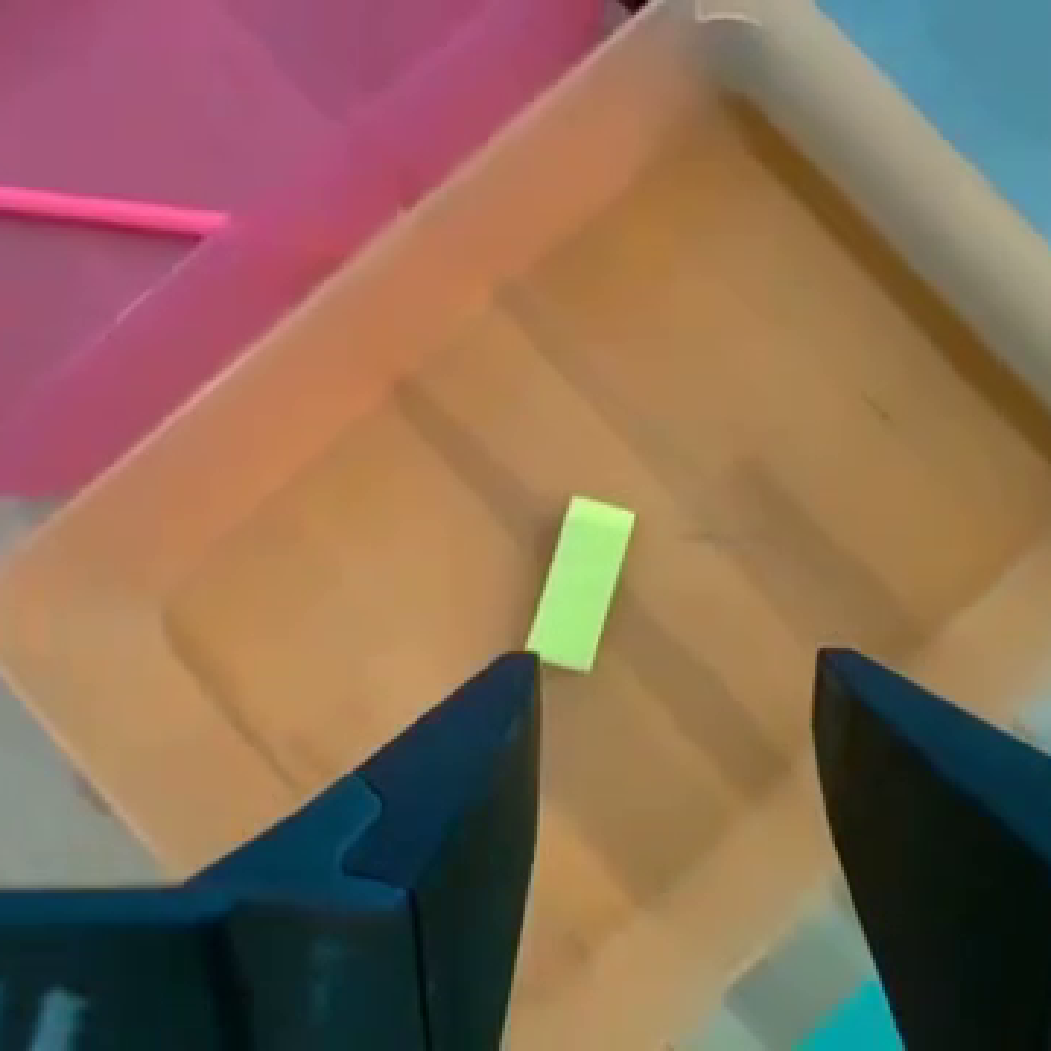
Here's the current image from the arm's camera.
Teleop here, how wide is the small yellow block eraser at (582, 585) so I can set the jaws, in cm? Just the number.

2.0

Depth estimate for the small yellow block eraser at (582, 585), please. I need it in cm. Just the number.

27.7

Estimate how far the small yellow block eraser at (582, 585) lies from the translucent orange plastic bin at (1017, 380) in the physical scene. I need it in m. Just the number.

0.145

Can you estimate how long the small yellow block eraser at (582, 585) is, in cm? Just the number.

5.0

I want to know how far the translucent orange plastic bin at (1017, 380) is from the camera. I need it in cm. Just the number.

28.3

